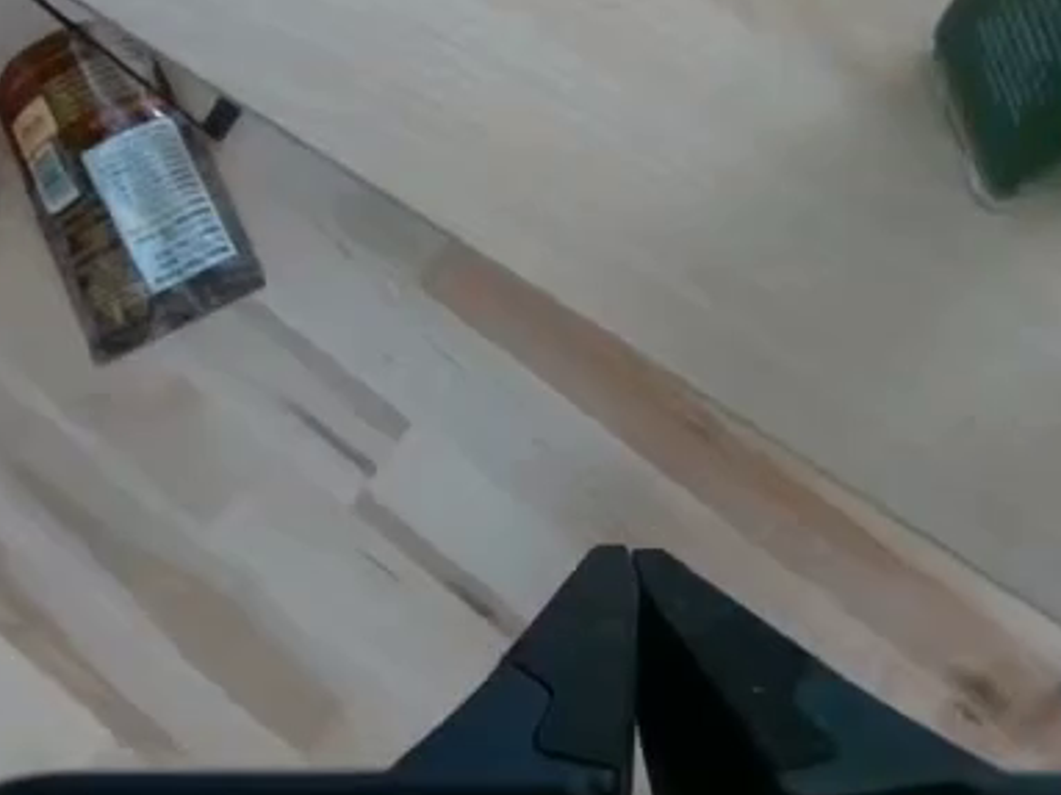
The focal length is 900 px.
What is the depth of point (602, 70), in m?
0.205
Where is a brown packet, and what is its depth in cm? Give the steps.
Location: (139, 222)
Edge pixels: (53, 37), (182, 323)
Size in the image = √((182 - 53)² + (323 - 37)²) = 314 px
Physical size ≈ 12.9 cm
Distance from the camera = focal length × physical size / size in the image = 900 × 12.9 / 314 = 37.0 cm
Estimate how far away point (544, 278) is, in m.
0.204
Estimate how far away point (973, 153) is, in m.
0.191
